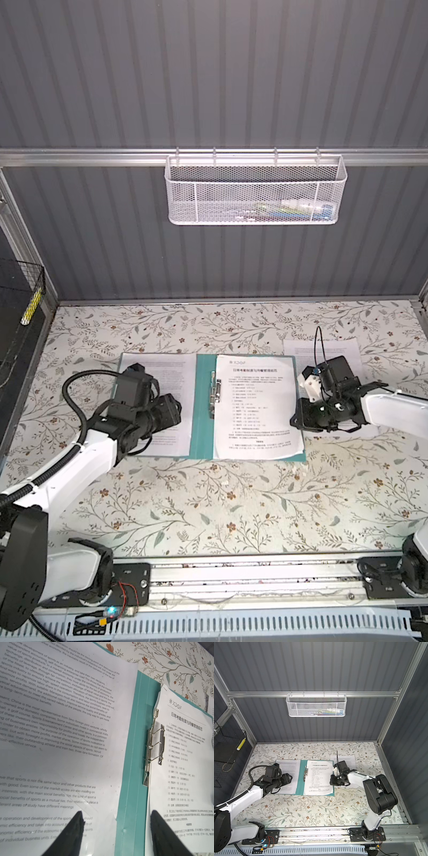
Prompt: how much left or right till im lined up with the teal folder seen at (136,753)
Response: 3.6 cm right

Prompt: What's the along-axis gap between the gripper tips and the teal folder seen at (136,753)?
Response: 12.3 cm

